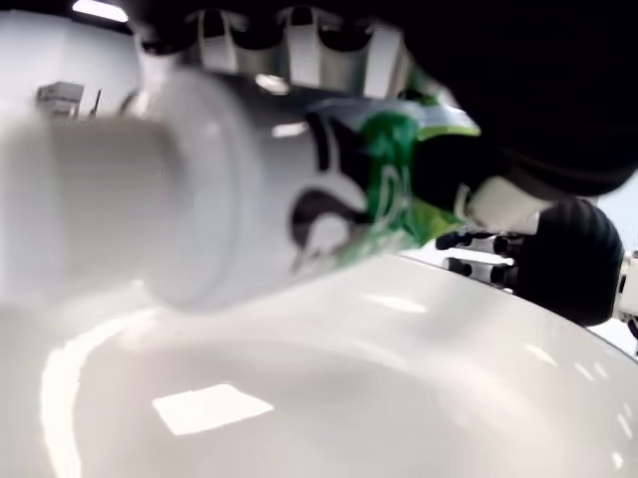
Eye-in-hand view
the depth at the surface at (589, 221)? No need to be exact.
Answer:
It's about 18 cm away.
